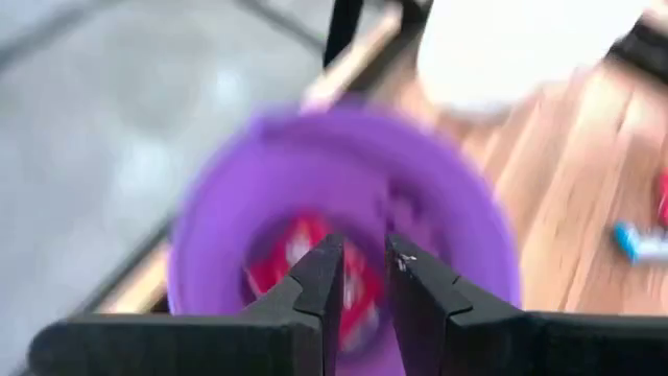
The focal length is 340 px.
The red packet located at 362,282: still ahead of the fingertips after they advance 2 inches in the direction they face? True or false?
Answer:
True
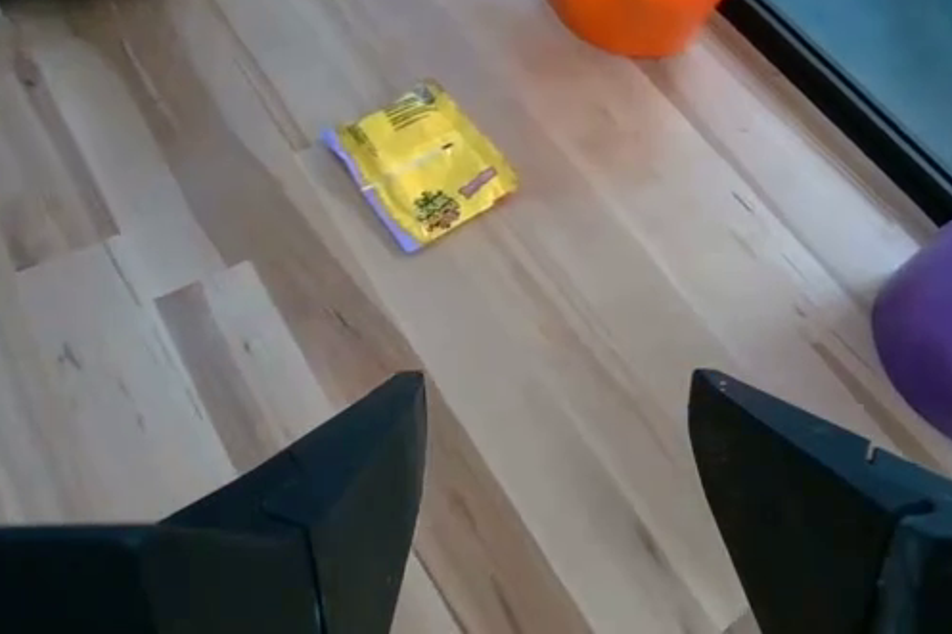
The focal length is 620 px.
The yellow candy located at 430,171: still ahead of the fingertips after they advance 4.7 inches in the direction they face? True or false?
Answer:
True
